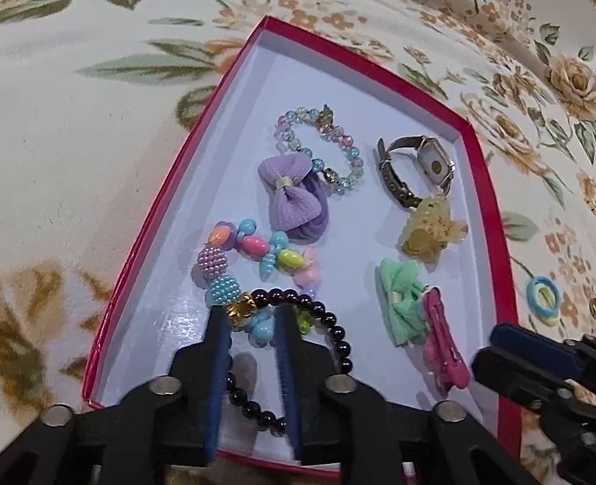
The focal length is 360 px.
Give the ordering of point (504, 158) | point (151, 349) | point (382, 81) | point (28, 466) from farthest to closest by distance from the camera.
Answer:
point (504, 158)
point (382, 81)
point (151, 349)
point (28, 466)

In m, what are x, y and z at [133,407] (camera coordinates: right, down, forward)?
(-0.035, 0.037, 0.068)

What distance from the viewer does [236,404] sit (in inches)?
5.23

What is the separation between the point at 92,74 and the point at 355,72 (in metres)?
0.207

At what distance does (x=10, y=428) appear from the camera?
0.103 meters

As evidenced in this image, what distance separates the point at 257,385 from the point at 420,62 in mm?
387

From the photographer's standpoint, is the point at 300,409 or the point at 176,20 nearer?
the point at 300,409

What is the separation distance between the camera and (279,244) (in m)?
0.175

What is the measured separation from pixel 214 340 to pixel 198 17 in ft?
0.990

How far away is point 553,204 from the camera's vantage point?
343 millimetres

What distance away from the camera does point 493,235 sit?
238 mm

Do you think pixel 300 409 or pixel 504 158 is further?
pixel 504 158

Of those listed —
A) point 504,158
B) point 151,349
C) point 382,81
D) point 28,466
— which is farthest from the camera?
point 504,158

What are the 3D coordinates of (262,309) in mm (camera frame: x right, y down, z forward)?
(-15, 29, 153)

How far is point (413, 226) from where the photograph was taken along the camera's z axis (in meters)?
0.210

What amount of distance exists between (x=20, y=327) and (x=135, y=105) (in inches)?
5.51

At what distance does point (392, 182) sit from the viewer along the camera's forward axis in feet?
0.770

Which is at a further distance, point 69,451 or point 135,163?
point 135,163

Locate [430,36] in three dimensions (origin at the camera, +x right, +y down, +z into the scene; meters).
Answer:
(0.193, -0.278, 0.417)

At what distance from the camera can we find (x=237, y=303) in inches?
5.71

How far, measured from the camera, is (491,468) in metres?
0.055

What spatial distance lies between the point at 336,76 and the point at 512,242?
0.685 feet

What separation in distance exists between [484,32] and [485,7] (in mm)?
49
